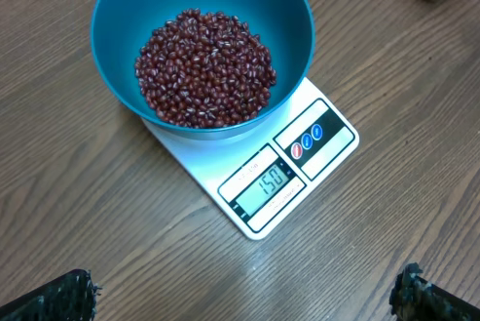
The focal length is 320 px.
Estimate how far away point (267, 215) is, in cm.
29.1
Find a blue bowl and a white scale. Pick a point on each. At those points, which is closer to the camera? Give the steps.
Blue bowl: pixel (127, 19), depth ≈ 26.5 cm
White scale: pixel (259, 170), depth ≈ 29.7 cm
Depths: 26.5 < 29.7
Closer: blue bowl
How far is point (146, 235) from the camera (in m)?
0.294
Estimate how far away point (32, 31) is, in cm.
33.8
